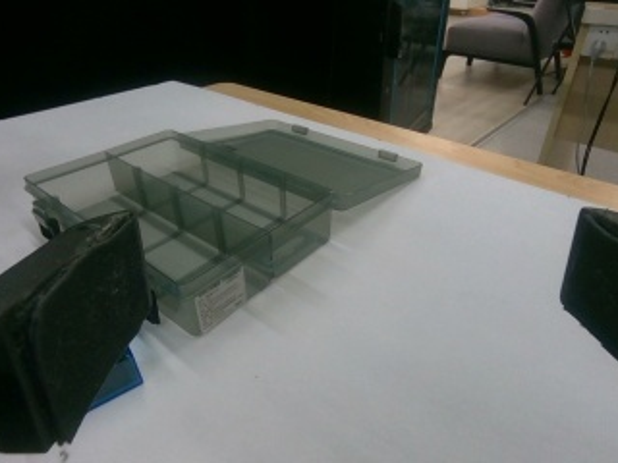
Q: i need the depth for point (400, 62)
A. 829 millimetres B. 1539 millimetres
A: B
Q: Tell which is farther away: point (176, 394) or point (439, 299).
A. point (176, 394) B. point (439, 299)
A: B
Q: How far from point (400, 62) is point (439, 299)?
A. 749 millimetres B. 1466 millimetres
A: B
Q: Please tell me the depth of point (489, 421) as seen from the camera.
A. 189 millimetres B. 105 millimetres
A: A
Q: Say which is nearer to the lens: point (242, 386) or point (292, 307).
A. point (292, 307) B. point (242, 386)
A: B
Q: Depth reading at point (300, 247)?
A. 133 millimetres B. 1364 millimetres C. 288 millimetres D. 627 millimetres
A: C
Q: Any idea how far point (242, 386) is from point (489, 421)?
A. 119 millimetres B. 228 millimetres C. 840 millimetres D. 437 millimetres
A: A
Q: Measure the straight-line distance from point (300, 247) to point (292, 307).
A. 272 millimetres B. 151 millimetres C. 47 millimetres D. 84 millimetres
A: C
